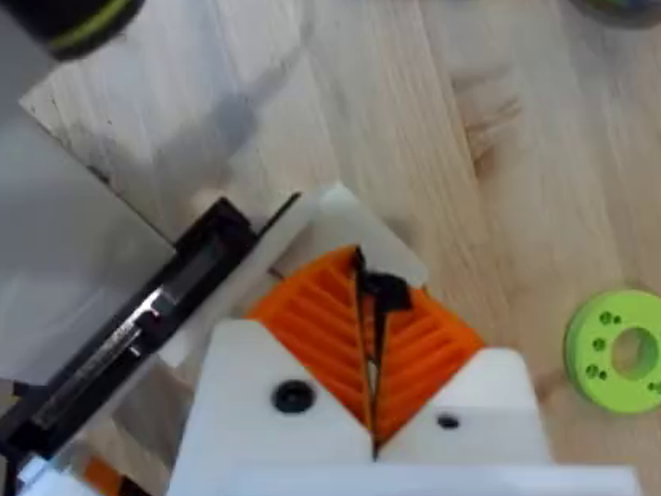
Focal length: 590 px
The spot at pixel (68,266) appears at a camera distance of 154 mm.
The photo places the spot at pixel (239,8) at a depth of 378 mm.
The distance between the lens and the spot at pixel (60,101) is 367 mm.
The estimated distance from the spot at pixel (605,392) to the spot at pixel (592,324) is 50 mm.
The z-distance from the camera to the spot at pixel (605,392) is 399 mm.
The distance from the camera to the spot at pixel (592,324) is 397 mm.
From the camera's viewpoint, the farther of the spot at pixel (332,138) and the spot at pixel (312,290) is the spot at pixel (332,138).
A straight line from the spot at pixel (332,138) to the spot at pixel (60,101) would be 168 mm long.
